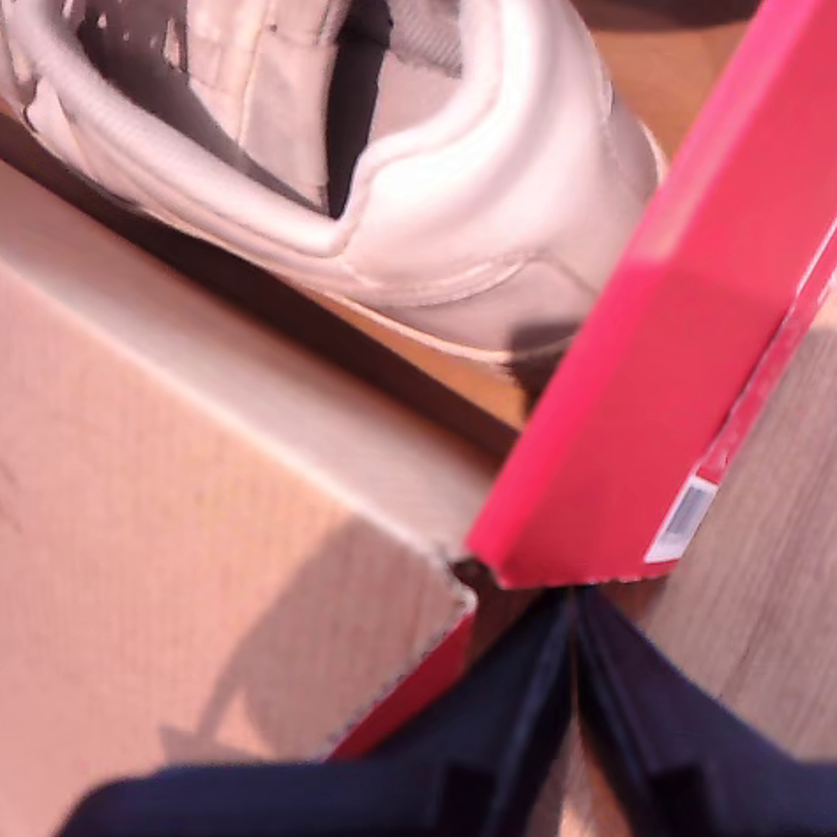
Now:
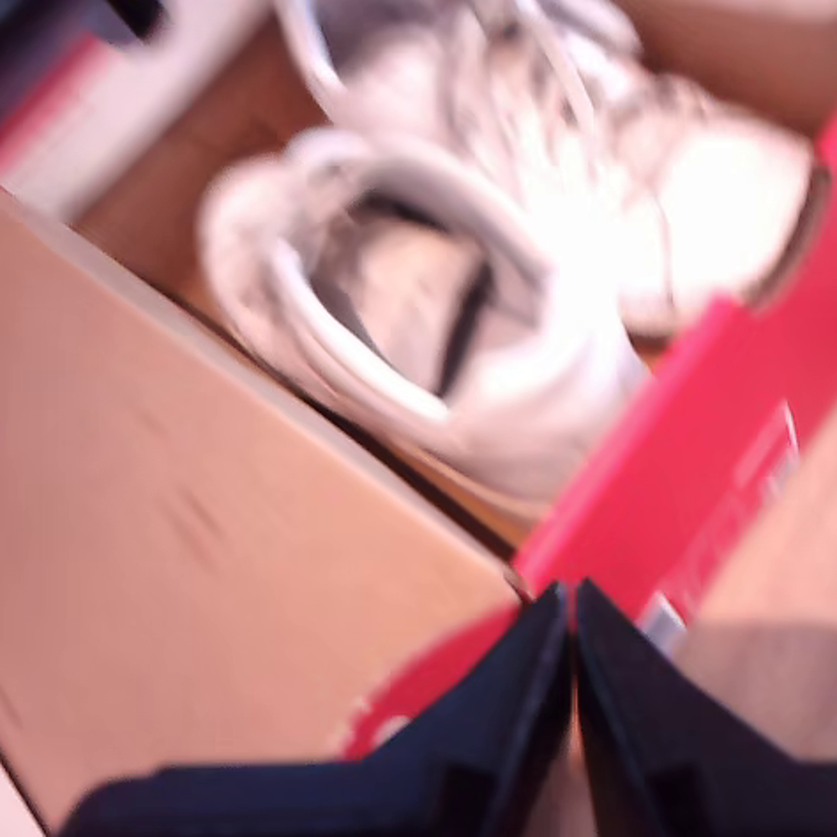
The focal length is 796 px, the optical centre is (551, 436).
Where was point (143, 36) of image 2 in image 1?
out of view
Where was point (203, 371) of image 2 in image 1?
out of view
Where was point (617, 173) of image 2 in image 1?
out of view
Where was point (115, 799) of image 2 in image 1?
on the gripper
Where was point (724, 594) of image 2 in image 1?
[772, 427]
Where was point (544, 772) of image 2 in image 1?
on the gripper
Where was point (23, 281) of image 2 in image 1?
out of view
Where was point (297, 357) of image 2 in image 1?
[113, 167]
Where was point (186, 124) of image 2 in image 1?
out of view
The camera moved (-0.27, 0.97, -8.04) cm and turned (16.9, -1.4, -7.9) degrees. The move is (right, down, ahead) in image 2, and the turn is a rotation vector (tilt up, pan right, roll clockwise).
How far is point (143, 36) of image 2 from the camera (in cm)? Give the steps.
Match in image 1: out of view, so can't triangulate
Depth by eye ~ 36.8 cm
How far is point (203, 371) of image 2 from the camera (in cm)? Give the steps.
Match in image 1: out of view, so can't triangulate
Depth by eye ~ 22.9 cm
